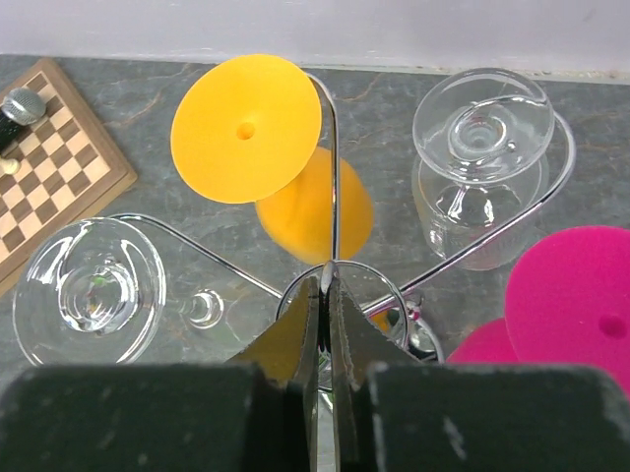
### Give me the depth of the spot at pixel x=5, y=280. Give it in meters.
around 0.613 meters

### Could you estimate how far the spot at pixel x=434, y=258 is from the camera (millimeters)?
around 509 millimeters

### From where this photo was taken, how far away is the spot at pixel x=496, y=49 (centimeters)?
around 53.8 centimeters

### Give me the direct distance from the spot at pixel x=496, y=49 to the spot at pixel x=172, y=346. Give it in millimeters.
around 567 millimeters

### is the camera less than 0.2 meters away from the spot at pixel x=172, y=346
no

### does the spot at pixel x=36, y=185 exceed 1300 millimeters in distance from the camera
no

